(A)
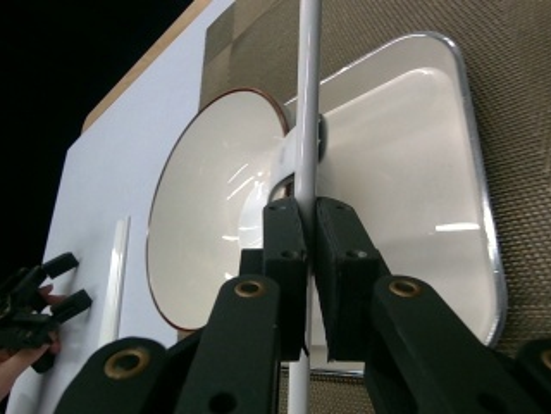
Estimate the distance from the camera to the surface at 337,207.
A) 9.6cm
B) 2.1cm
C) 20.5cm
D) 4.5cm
A
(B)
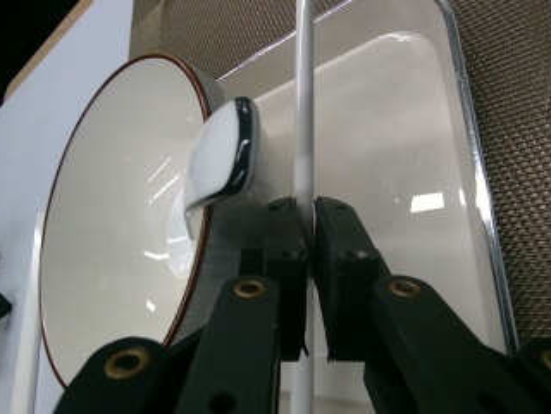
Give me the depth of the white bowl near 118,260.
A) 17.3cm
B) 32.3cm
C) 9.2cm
A
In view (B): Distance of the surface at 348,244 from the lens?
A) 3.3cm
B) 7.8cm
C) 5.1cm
B
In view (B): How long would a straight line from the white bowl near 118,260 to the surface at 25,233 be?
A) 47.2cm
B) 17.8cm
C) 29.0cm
C
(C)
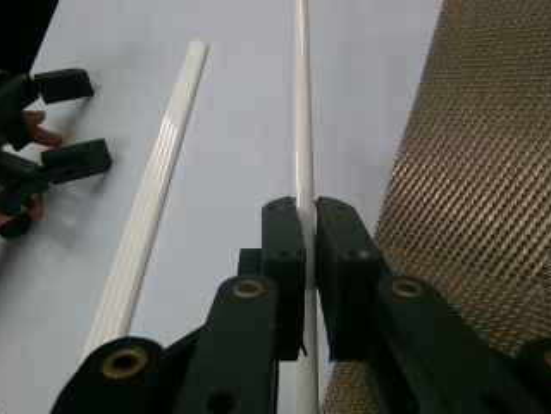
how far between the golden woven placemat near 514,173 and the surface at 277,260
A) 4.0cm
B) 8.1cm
B
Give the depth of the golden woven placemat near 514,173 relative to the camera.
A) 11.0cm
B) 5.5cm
A
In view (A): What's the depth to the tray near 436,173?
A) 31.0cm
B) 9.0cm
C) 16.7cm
C
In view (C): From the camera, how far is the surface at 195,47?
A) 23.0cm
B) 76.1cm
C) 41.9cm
A
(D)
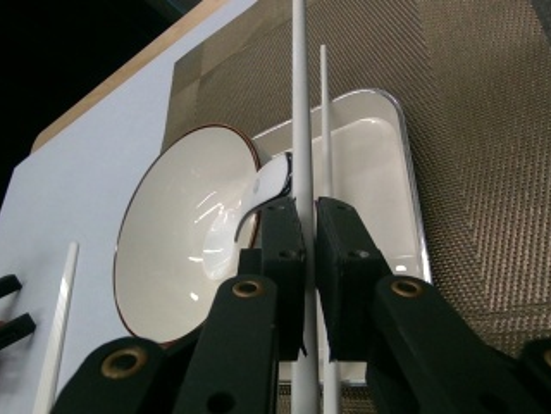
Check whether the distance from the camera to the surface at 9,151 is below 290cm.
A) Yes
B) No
A
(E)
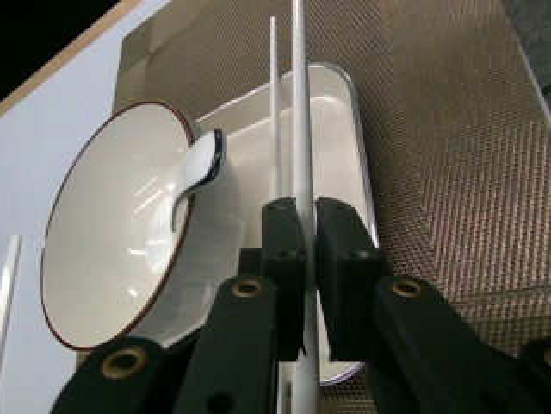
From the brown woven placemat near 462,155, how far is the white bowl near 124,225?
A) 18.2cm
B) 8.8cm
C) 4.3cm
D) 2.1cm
A
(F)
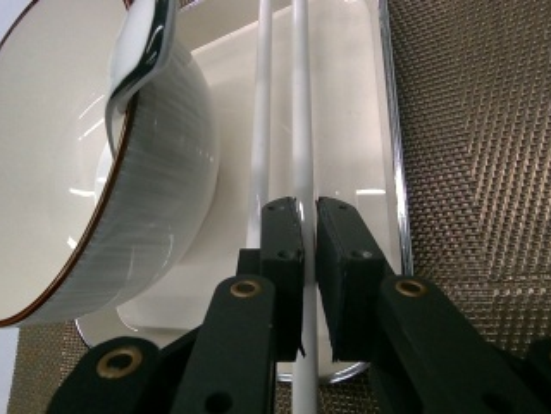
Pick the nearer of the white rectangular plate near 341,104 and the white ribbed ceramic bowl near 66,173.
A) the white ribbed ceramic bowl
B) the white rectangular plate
B
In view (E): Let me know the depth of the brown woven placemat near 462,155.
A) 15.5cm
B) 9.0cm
A
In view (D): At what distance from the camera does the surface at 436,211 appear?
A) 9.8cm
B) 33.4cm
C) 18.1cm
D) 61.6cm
C
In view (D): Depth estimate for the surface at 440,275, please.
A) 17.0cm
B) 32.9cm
A
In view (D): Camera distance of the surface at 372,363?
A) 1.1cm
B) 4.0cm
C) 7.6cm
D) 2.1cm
C
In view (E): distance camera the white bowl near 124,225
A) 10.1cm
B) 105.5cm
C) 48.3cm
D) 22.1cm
D
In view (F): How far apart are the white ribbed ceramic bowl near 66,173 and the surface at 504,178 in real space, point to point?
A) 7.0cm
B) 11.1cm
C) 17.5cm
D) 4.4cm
C
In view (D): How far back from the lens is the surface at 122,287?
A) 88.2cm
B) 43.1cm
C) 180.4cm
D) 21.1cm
D
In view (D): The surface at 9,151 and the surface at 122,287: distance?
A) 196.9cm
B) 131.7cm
B
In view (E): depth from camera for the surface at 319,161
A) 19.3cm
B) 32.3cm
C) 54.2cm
A
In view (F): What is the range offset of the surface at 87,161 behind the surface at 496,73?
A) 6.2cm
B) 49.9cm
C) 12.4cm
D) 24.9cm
A
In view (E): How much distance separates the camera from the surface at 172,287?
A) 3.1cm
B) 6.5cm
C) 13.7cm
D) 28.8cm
C
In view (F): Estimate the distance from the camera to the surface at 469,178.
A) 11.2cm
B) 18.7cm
A
